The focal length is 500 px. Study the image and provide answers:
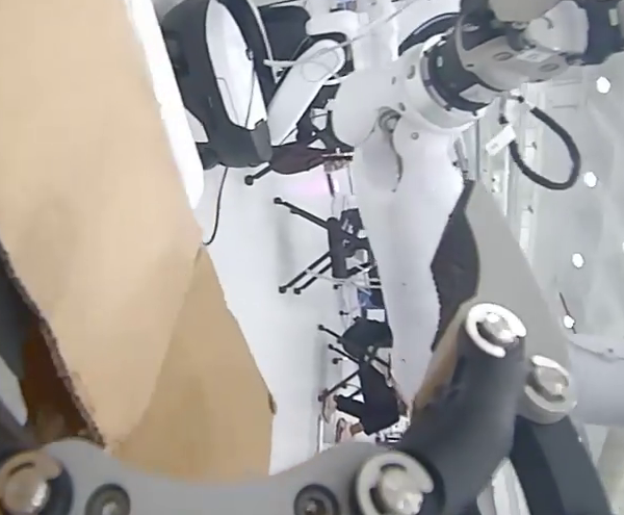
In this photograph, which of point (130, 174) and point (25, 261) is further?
point (130, 174)

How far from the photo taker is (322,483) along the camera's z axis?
0.071 metres

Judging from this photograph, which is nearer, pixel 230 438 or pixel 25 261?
pixel 25 261

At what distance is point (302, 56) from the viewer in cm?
183.4

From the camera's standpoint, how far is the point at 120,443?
6.35 inches

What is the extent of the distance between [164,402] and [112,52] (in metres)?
0.132

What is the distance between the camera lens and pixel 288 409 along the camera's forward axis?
3540mm

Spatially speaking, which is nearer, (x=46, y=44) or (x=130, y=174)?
(x=46, y=44)

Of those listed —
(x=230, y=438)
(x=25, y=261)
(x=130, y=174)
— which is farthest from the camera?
(x=230, y=438)

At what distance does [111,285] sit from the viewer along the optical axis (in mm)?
159

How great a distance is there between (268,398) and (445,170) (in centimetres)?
27.4

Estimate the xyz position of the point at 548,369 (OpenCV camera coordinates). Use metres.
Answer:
(0.038, 0.018, 0.092)

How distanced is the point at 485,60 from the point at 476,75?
0.057 ft

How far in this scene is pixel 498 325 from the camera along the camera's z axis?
0.091 m

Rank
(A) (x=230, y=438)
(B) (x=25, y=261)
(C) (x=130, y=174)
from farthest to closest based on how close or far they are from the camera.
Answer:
(A) (x=230, y=438), (C) (x=130, y=174), (B) (x=25, y=261)

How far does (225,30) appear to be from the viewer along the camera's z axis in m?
1.745

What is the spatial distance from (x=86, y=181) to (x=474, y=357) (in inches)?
4.61

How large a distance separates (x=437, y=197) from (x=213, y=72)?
1447 mm

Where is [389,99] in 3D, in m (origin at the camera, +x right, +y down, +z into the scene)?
(0.066, -0.131, 0.419)

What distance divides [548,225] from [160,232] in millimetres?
7798

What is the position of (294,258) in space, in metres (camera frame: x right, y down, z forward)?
(-0.124, 0.008, 3.871)

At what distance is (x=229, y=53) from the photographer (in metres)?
1.771

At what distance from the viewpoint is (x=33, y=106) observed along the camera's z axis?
4.75 inches
